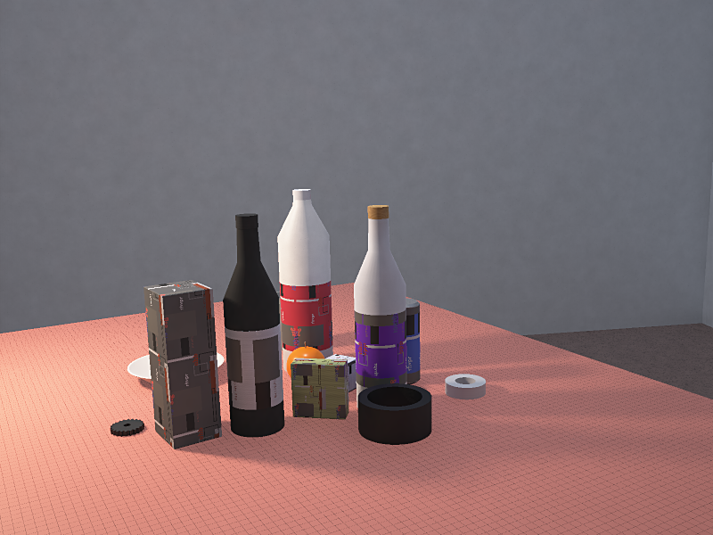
How far is the gear at <127, 427> from me, looking through this camera? 1027 mm.
need distance the bottle at <380, 310> to the box at <183, 362> 279 mm.
Give the 3D distance separating the gear at <127, 427> and the point at <144, 399>. 127 mm.
